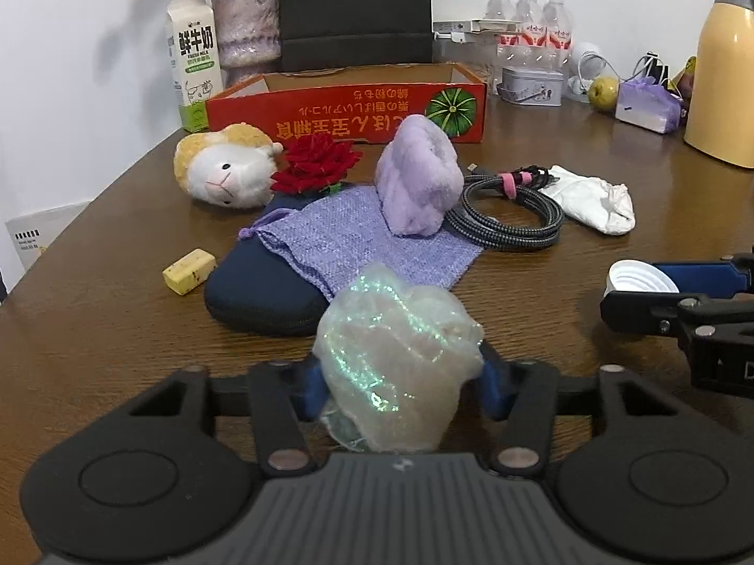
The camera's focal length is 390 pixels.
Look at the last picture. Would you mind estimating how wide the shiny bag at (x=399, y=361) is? about 4.9 cm
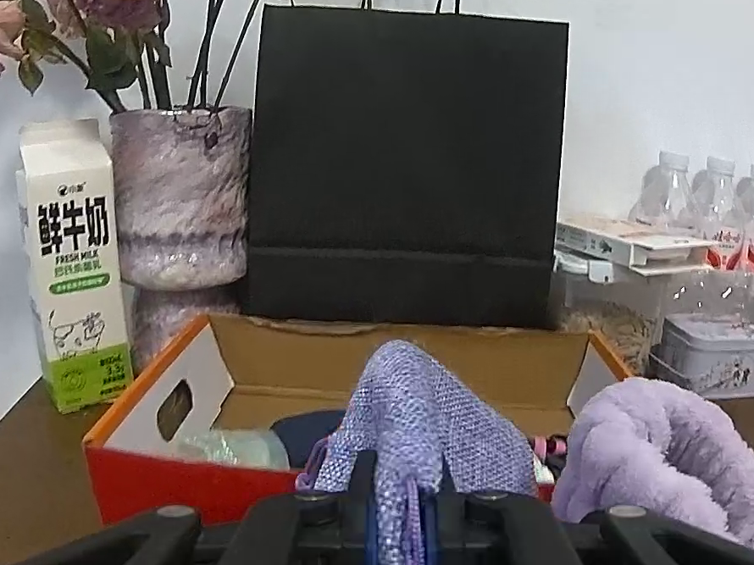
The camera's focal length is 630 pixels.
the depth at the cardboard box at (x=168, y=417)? about 39.9 cm
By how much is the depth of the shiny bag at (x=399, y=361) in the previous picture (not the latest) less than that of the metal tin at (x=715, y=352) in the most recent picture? 43.2 cm
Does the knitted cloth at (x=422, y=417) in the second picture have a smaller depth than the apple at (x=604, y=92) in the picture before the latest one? yes
